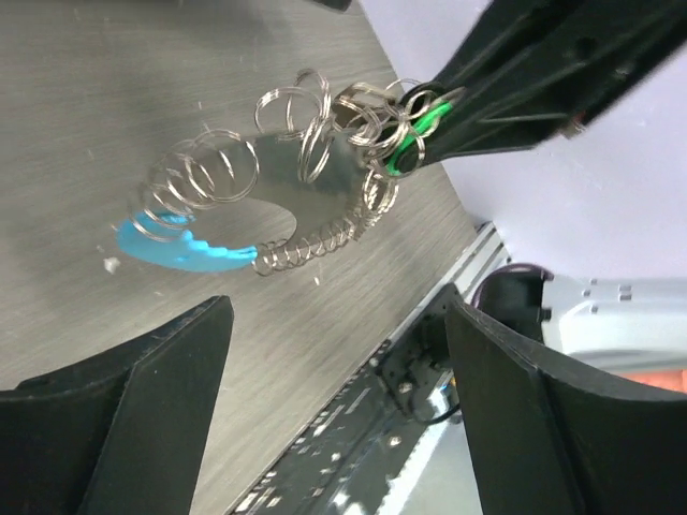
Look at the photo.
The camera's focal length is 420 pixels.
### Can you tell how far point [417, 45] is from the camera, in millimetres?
659 mm

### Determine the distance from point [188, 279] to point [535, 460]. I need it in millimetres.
291 mm

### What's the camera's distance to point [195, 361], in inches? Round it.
4 in

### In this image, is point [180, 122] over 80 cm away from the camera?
no

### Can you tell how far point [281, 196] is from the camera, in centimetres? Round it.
17 cm

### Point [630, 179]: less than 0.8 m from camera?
yes

